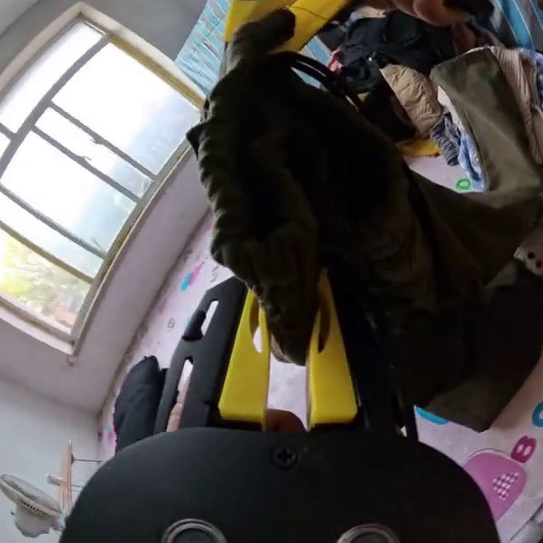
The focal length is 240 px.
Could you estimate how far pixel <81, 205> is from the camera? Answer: 1.65 meters or so.
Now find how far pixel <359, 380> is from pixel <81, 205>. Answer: Best guess: 2.35 meters.
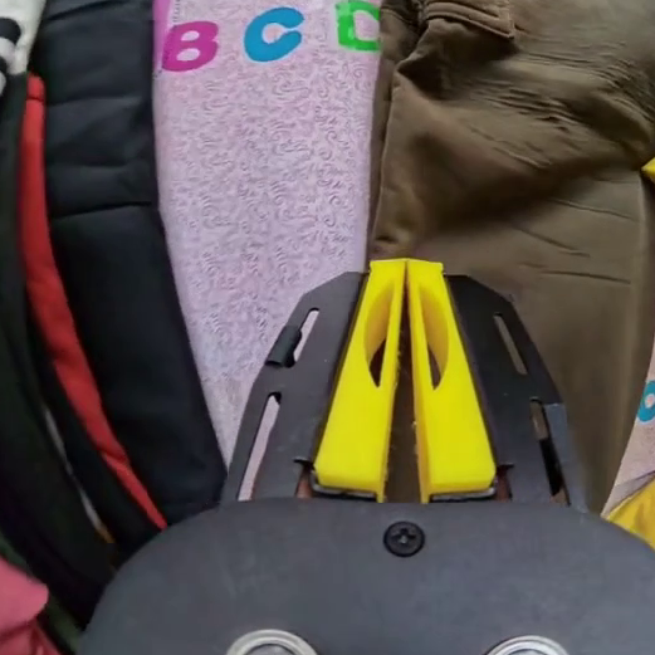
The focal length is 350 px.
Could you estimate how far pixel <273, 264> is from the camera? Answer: 0.21 meters or so.
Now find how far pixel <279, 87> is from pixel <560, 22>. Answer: Best guess: 0.20 meters.
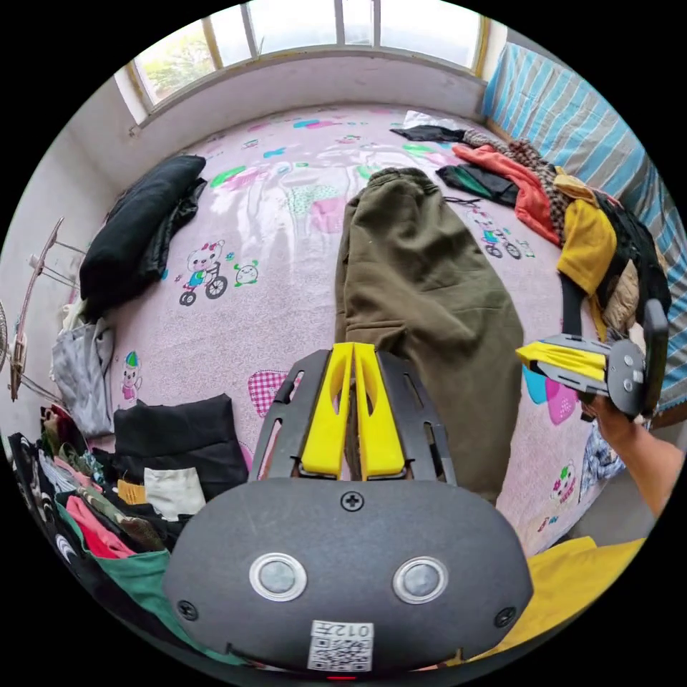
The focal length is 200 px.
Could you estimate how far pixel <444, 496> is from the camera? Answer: 0.05 meters or so.
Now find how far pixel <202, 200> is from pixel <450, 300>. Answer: Best guess: 0.79 meters.
